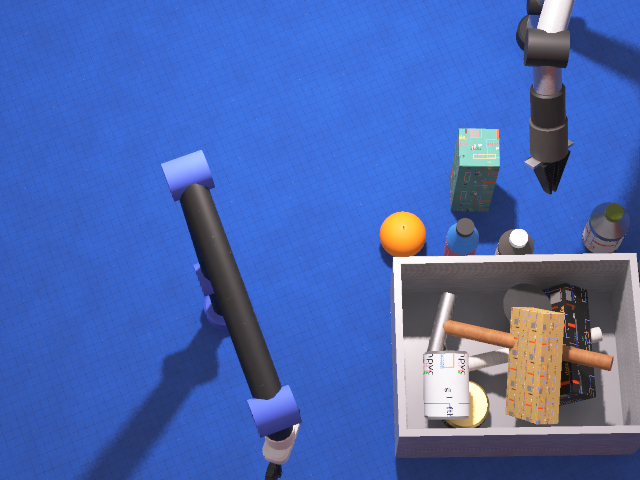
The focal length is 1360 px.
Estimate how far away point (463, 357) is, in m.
2.20
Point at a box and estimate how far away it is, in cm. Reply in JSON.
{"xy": [535, 365], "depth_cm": 217.1}
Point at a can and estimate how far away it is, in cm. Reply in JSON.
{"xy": [446, 384], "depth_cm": 218.5}
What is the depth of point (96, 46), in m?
2.58
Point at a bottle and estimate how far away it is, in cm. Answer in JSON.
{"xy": [461, 239], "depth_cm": 228.5}
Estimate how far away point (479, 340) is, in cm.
225.4
